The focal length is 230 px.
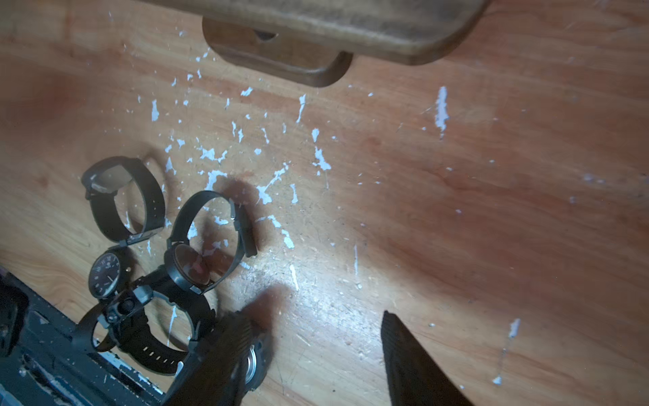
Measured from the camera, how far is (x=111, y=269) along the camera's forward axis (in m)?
0.217

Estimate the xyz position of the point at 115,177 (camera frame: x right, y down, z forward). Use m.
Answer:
(-0.183, -0.017, 0.206)

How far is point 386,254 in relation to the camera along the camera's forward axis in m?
0.163

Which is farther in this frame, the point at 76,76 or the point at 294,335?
the point at 76,76

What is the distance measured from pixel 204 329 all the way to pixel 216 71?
203 mm

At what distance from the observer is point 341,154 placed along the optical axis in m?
0.173

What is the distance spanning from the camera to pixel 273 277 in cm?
18.5

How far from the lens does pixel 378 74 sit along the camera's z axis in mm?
167

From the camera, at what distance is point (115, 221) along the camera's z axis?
0.698 ft

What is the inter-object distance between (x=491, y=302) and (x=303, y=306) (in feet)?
0.421

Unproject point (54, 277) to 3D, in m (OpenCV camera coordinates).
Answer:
(-0.293, 0.083, 0.253)

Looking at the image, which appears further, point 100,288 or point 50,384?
point 50,384

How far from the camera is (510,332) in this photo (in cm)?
14.3

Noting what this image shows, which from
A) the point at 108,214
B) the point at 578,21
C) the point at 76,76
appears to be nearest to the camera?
the point at 578,21

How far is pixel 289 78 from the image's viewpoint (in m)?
0.182

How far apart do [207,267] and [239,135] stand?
0.112 m

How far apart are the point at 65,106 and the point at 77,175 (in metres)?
0.075

